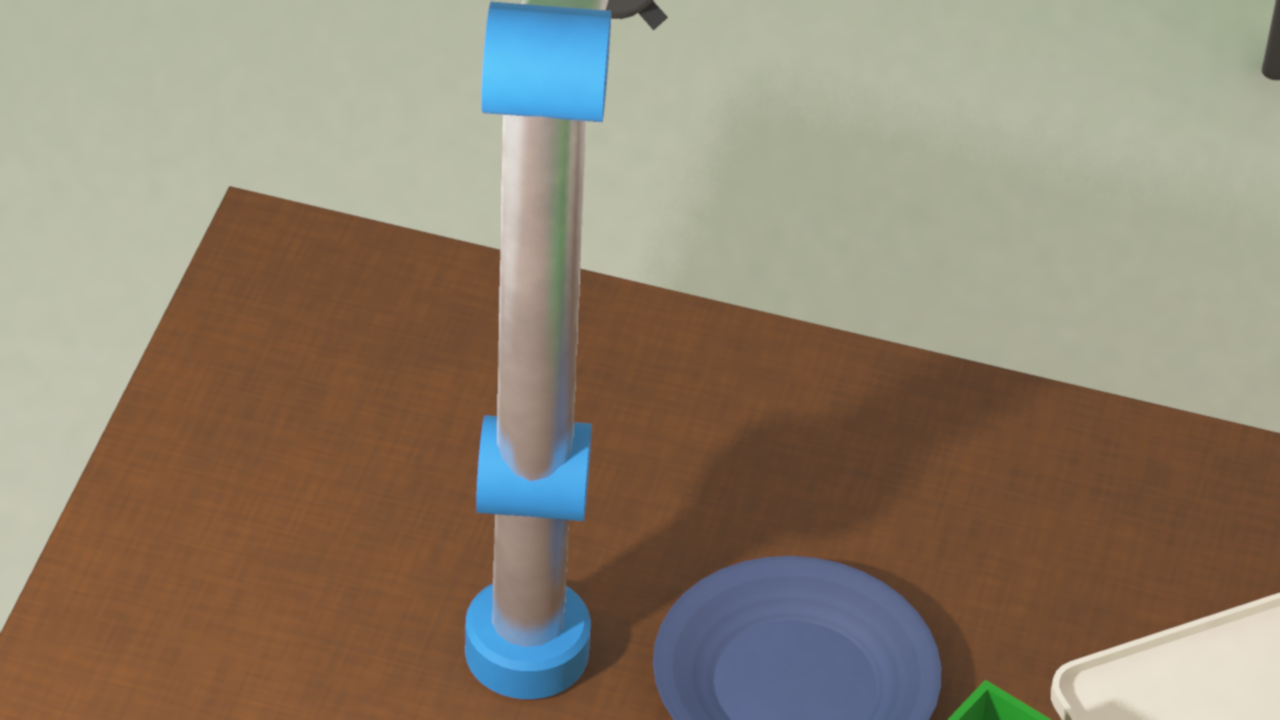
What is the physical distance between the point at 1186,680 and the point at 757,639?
0.269 meters

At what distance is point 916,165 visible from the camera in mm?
4216

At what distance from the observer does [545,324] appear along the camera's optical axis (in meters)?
2.393

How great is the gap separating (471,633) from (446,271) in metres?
0.347

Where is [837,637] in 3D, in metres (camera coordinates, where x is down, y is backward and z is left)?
(0.174, -2.679, -0.124)

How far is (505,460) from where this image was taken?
8.227ft

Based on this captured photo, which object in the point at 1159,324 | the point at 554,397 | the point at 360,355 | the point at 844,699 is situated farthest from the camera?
the point at 1159,324

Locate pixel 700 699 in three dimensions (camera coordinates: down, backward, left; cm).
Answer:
(20.9, -263.3, -3.7)

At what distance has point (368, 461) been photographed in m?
2.769

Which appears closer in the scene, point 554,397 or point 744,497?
point 554,397

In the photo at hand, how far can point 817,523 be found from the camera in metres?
2.750

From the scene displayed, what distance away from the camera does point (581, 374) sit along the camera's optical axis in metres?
2.831

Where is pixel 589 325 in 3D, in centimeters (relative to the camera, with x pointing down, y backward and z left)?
(-2.3, -286.2, 3.4)

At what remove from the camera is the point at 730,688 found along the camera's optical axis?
2647 mm

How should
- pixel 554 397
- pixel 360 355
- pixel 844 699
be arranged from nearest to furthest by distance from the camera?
pixel 554 397
pixel 844 699
pixel 360 355

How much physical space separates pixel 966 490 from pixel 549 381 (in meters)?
0.436

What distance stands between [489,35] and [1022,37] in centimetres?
218.4

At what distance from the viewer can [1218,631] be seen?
2698 millimetres

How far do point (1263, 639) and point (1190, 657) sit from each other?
5.0cm

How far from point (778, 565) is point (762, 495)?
0.079 meters

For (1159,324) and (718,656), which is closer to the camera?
(718,656)

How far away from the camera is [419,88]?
4.261 meters

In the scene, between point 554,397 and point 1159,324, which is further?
point 1159,324
